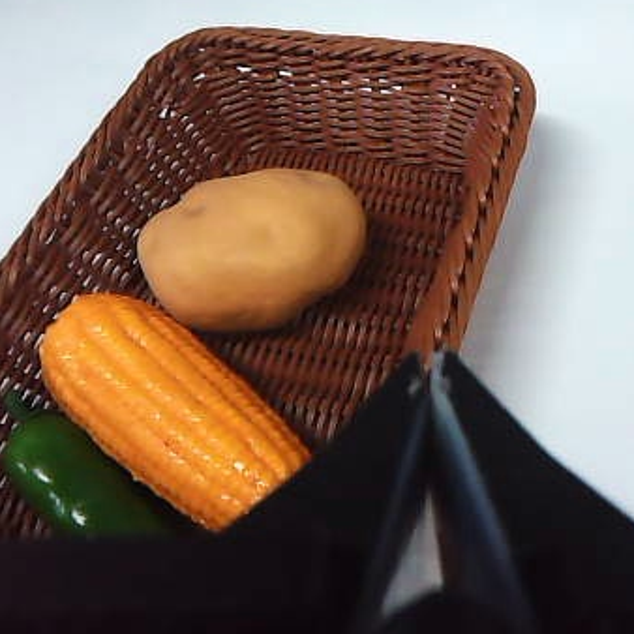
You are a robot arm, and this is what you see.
To grasp the tan potato, the gripper must open about 6 cm.
End to end, the tan potato spans about 9 cm.
Going straight from the tan potato at (252, 246) to the reddish-brown woven wicker basket at (422, 124) covers 12 cm.
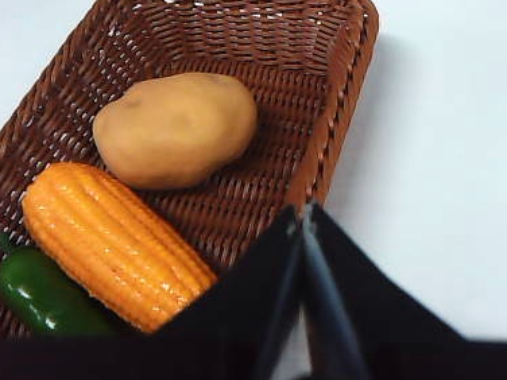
Going straight from the reddish-brown woven wicker basket at (297, 41) to the tan potato at (177, 128) covers 12 cm.
